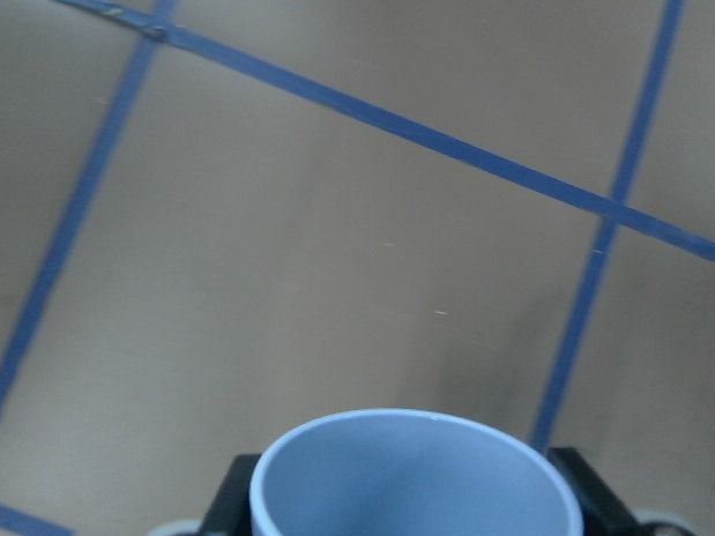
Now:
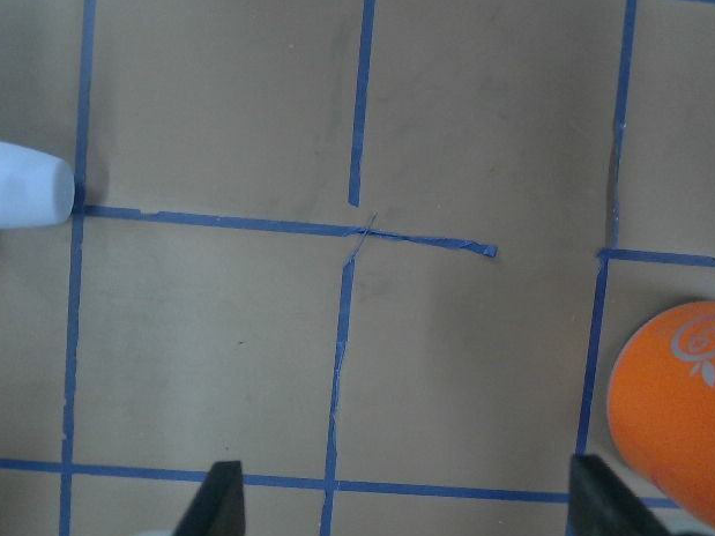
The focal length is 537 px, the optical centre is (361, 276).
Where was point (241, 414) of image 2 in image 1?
out of view
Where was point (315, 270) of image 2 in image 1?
out of view
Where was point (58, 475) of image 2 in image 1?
out of view
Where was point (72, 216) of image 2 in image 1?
out of view
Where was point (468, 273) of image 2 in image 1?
out of view
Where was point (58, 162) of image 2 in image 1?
out of view
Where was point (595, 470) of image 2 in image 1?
on the gripper
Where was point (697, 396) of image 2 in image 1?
out of view
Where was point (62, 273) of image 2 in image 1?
out of view
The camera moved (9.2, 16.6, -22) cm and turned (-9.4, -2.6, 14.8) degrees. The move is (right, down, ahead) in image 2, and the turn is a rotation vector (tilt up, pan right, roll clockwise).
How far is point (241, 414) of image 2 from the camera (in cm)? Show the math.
Same point in image 1: out of view, so can't triangulate
Estimated depth ≈ 49.9 cm
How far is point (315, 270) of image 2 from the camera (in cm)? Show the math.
Same point in image 1: out of view, so can't triangulate
Estimated depth ≈ 49.2 cm
